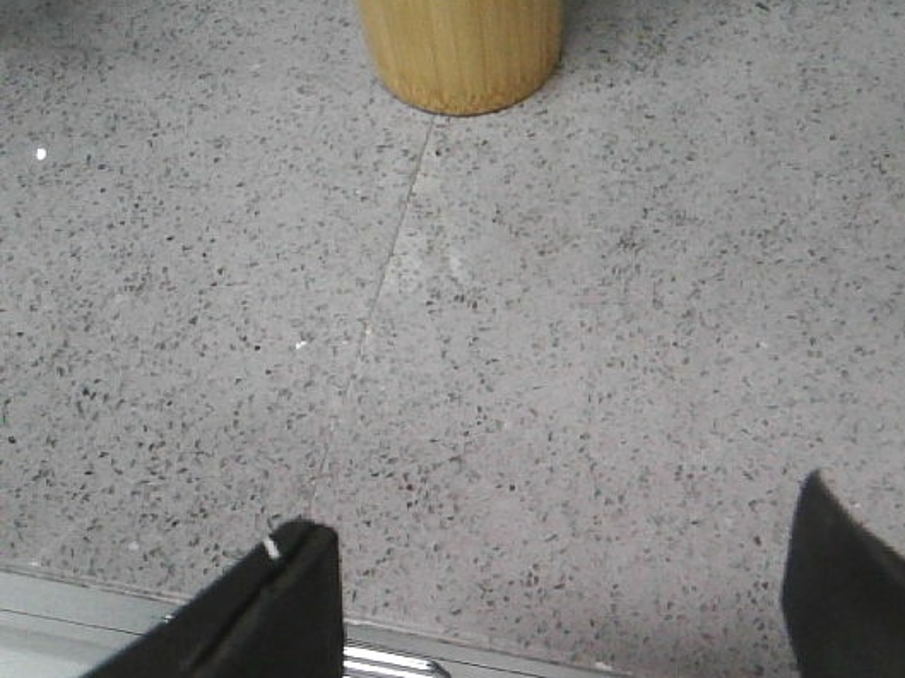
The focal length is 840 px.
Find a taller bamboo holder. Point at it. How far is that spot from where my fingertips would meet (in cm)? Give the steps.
Where the fingertips would meet: pixel (563, 574), depth ≈ 11.7 cm
Taller bamboo holder: pixel (462, 24), depth ≈ 29.5 cm
Forward = object depth − fingertip depth = 29.5 − 11.7 = 17.8 cm
Right of the fingertips ≈ -3.1 cm
Down from the fingertips ≈ -14.3 cm
Straight-line distance = √(forward² + right² + down²) = √(17.8² + (-3.1)² + (-14.3)²) = 23.0 cm
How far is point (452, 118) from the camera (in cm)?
33.5
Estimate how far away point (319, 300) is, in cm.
29.7
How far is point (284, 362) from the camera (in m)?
0.286
